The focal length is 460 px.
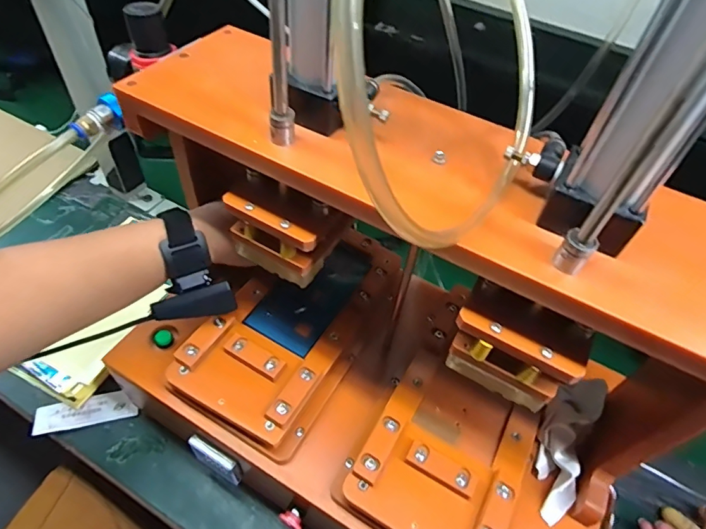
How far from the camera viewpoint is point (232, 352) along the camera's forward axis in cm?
41.1

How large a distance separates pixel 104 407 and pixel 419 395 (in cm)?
37.0

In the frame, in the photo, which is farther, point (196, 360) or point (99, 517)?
point (99, 517)

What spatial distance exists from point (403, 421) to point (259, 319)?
165mm

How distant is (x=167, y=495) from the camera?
1.567 ft

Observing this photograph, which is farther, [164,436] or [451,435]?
[164,436]

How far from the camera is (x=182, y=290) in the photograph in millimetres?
401

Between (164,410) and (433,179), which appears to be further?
(164,410)

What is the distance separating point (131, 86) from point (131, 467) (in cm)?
39.3

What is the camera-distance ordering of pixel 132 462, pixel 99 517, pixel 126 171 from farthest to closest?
pixel 126 171, pixel 99 517, pixel 132 462

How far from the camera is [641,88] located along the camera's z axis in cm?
19.5

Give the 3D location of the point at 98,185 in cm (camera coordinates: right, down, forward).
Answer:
(-42.1, -13.0, 76.6)

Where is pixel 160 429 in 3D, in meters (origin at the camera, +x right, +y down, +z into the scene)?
(-0.215, 0.185, 0.517)

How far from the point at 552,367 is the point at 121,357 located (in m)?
0.382

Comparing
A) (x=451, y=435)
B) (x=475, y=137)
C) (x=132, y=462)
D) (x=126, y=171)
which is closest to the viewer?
(x=475, y=137)

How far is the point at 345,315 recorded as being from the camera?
1.467 feet

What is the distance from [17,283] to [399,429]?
307 millimetres

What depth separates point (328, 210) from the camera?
0.321m

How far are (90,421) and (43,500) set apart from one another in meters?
0.176

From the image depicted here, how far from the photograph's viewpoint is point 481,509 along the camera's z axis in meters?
0.344

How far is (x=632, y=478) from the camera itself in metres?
0.534

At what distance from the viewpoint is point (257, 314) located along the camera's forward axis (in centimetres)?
44.8

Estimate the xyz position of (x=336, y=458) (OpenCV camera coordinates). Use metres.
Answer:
(-0.014, 0.168, 0.401)
